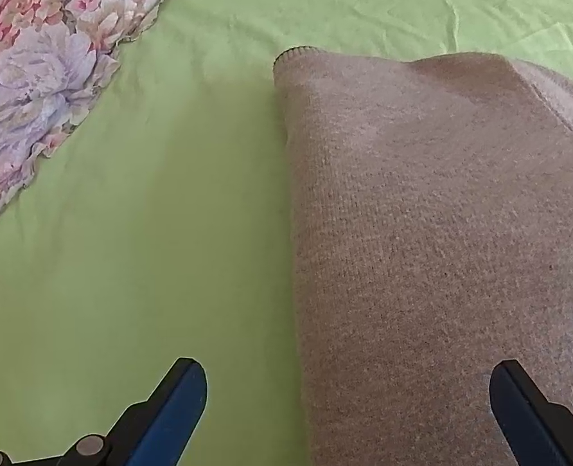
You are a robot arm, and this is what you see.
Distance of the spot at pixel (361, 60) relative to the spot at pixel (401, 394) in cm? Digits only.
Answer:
24.6
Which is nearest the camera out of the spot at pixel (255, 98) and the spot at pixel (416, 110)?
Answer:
spot at pixel (416, 110)
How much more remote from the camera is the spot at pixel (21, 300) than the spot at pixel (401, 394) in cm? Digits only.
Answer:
12.9
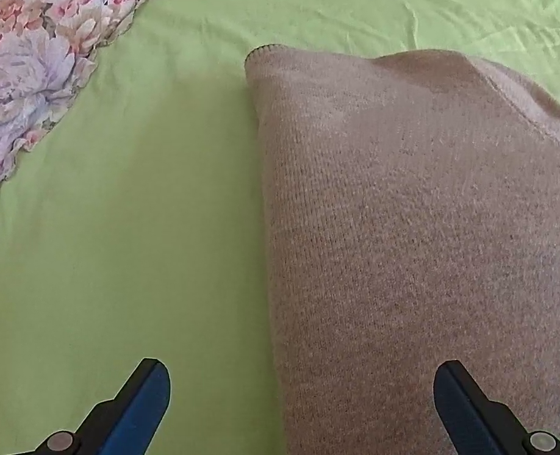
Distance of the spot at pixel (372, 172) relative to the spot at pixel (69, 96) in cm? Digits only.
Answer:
43.4
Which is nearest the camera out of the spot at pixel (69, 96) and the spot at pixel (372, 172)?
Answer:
spot at pixel (372, 172)
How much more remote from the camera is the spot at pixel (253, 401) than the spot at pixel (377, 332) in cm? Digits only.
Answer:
2.7
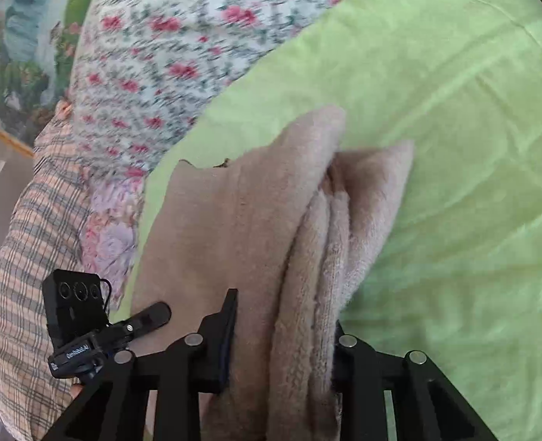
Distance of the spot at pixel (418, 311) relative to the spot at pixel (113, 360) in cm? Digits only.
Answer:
13.7
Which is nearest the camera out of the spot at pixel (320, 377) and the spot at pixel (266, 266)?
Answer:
spot at pixel (320, 377)
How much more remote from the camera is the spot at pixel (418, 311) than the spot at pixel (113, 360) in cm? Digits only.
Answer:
3.7
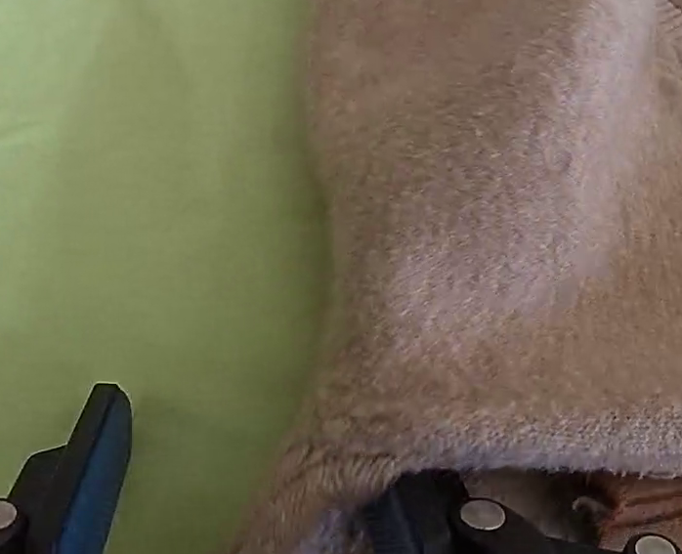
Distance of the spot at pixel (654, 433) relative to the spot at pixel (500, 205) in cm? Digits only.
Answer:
5.4
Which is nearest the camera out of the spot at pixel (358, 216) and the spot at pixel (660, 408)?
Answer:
spot at pixel (660, 408)
